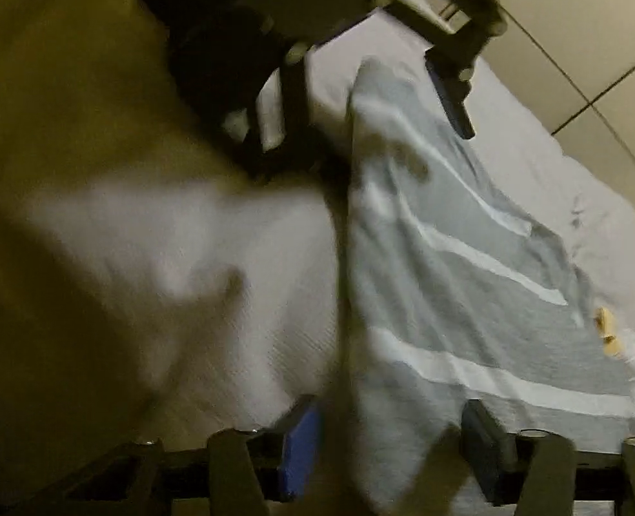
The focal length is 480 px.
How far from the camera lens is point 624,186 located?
190.6 centimetres

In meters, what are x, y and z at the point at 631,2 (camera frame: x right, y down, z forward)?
(1.348, -1.216, 1.607)

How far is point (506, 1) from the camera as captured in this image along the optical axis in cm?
187.2

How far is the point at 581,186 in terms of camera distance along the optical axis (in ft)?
2.77

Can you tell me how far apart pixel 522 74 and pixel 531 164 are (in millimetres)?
1576

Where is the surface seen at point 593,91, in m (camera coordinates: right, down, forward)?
(1.222, -0.800, 1.842)

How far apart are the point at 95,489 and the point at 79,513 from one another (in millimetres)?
14

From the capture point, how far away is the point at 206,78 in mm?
200

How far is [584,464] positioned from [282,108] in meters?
0.20

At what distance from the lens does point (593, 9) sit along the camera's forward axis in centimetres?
170.6

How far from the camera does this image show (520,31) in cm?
189.7

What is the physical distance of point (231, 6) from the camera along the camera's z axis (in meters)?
0.18

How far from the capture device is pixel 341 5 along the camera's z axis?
0.623ft

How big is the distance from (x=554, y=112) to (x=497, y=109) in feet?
4.62

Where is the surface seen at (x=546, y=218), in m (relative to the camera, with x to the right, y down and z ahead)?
(0.287, -0.055, 0.558)

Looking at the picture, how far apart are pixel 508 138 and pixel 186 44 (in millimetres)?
645

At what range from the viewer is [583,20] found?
1.75 metres
